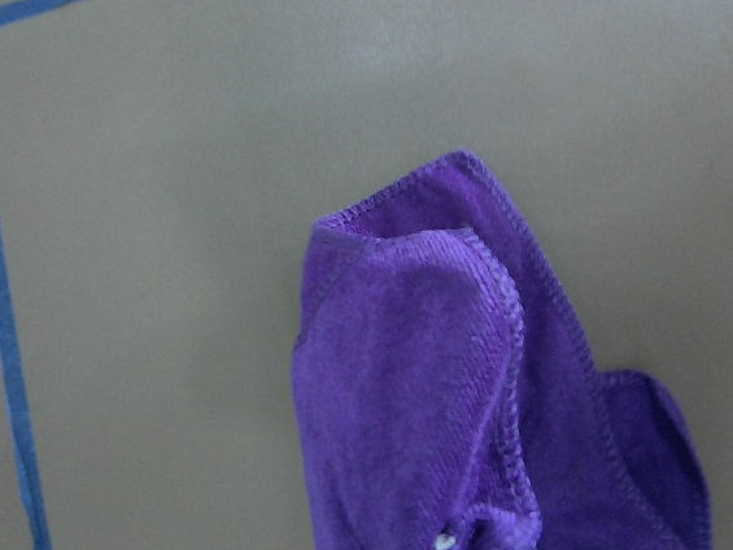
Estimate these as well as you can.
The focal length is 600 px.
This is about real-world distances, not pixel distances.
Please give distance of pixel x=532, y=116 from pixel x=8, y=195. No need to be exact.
Approx. 24 centimeters

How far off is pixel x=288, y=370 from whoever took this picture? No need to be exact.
Approx. 26 centimeters

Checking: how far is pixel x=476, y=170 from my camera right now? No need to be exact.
Approx. 25 centimeters

